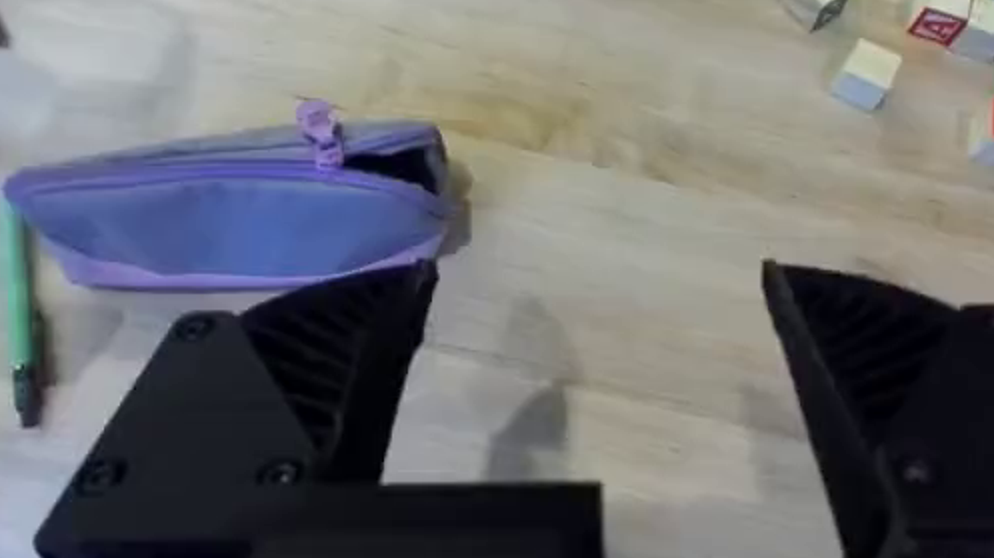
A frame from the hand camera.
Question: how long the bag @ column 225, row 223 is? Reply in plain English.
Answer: The maximum extent of the bag @ column 225, row 223 is roughly 22.3 centimeters.

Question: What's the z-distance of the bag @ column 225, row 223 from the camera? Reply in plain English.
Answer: The estimated depth of the bag @ column 225, row 223 from the camera is 37.2 centimeters.

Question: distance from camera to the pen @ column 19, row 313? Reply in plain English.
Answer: The distance between the lens and the pen @ column 19, row 313 is 40.6 centimeters.

